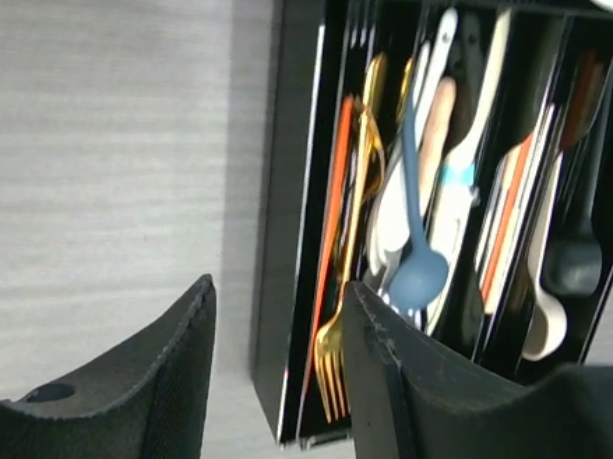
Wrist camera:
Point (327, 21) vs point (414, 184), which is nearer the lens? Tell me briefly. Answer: Between point (327, 21) and point (414, 184), the one more in the foreground is point (327, 21).
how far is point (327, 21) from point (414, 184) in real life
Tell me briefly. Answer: The distance from point (414, 184) to point (327, 21) is 10.8 centimeters.
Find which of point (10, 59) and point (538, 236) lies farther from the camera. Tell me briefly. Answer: Of the pair point (10, 59) and point (538, 236), the one farther out is point (538, 236).
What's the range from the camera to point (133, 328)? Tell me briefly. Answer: Point (133, 328) sits 30.5 centimeters from the camera.
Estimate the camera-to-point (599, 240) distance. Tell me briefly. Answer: The distance from the camera to point (599, 240) is 35.2 centimeters.
